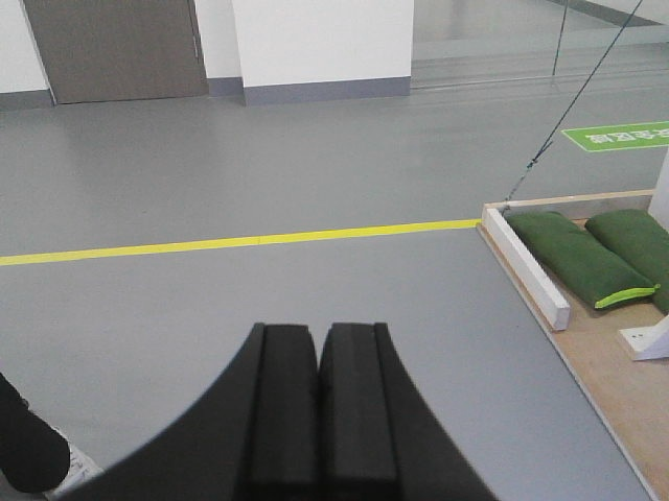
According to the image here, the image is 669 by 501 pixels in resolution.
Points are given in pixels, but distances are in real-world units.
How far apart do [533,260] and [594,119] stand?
57.64 inches

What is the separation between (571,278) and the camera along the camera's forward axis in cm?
142.4

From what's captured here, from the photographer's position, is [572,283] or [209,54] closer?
[572,283]

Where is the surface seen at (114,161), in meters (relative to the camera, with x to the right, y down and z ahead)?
(-0.966, -0.310, 2.435)

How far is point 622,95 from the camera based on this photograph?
9.155 feet

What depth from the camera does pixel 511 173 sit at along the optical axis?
6.897 ft

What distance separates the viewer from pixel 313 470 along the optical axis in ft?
0.29

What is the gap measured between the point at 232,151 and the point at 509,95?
1566mm

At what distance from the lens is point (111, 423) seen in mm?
1179

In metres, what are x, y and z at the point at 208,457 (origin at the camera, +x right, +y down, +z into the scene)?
(-0.018, 0.037, 0.083)

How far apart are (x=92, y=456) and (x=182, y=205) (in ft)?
3.59

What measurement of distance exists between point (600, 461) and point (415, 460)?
1171 mm

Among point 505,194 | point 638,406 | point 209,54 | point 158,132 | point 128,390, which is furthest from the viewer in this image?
point 209,54

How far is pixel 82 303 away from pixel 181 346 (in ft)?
1.30

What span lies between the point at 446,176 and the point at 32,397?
1602mm

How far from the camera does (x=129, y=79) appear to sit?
313.1cm

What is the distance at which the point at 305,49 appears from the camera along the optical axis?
2.85 m

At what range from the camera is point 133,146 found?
2575 mm

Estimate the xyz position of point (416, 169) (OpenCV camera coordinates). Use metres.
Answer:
(0.401, -0.245, 2.187)

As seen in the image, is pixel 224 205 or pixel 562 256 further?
pixel 224 205

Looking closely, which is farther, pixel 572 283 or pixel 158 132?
pixel 158 132

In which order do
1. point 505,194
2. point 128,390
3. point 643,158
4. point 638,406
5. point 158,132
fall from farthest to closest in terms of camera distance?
1. point 158,132
2. point 643,158
3. point 505,194
4. point 128,390
5. point 638,406

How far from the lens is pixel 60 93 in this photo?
314.9 centimetres
